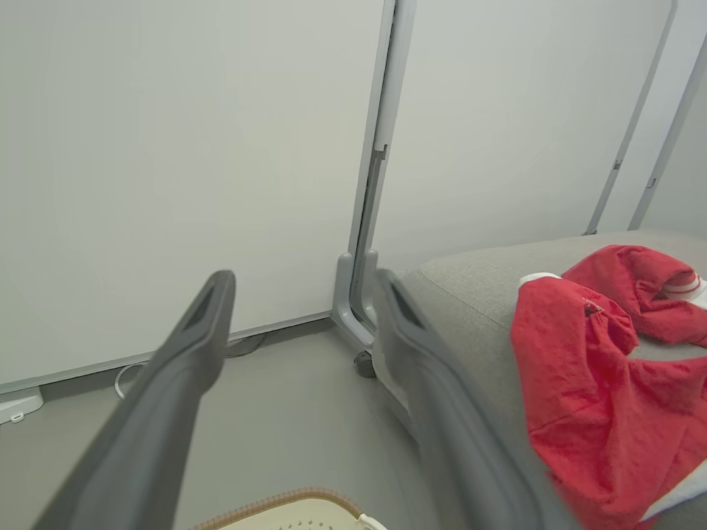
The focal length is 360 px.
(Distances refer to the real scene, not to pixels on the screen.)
est. distance point (269,329) to point (220,427) ... 25.0 cm
distant one of point (171,386), point (5,288) ... Point (5,288)
less depth (point (476,493) vs point (52,216)) ... Point (476,493)
range to point (220,427) ... 67.0 cm
true distance point (206,464) to point (171,386) ... 65.9 cm
straight-line distance point (52,216) to point (476,493) ... 68.7 cm
closer to viewer point (206,464) vs point (269,329) ... Point (206,464)
